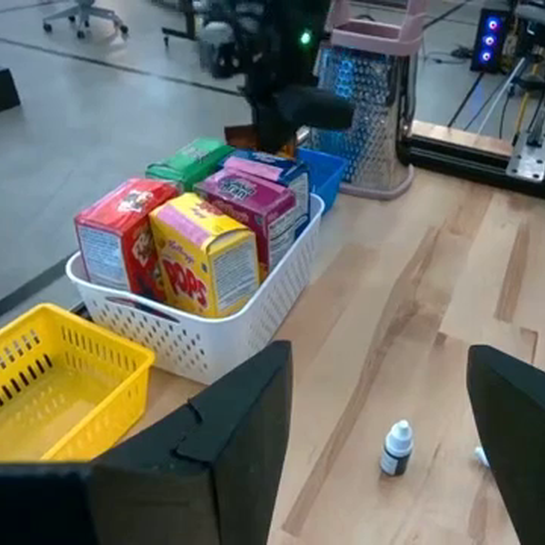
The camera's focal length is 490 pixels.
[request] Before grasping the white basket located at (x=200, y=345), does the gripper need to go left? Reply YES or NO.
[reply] YES
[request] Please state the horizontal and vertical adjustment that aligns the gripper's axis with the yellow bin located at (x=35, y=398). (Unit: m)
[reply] The alignment correction needed for the yellow bin located at (x=35, y=398) in gripper coordinates is 0.238 meters to the left and 0.155 meters down.
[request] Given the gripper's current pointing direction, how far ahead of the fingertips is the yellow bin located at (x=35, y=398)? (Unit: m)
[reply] The yellow bin located at (x=35, y=398) is 0.215 meters ahead.
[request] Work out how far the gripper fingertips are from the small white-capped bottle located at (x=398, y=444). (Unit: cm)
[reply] I'd put it at 23.3 centimeters.
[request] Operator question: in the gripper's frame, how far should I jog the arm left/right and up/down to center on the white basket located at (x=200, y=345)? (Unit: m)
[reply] To line the gripper up with the white basket located at (x=200, y=345) in its own frame, it should move 0.107 meters to the left and 0.108 meters down.
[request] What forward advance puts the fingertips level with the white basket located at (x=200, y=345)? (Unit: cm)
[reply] Still 21.2 centimeters.
